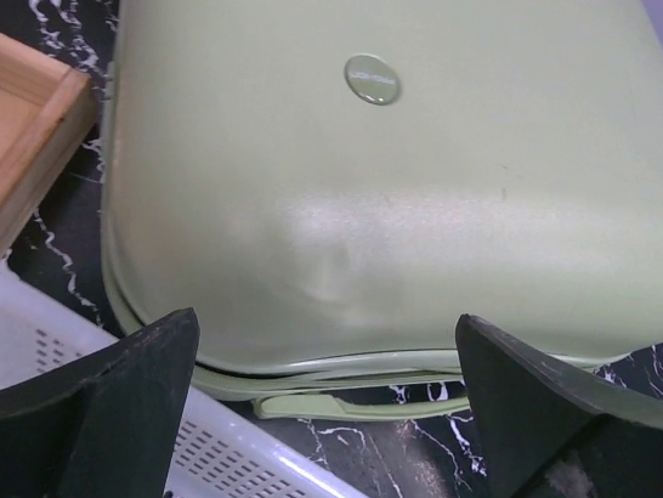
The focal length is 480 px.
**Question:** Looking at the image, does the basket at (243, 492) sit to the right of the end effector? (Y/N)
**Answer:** N.

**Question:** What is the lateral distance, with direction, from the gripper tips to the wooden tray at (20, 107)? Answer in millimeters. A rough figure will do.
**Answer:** left: 249

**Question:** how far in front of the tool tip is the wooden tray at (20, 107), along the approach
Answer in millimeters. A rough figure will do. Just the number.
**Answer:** 250

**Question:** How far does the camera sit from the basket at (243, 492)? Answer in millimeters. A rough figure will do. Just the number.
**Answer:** 296

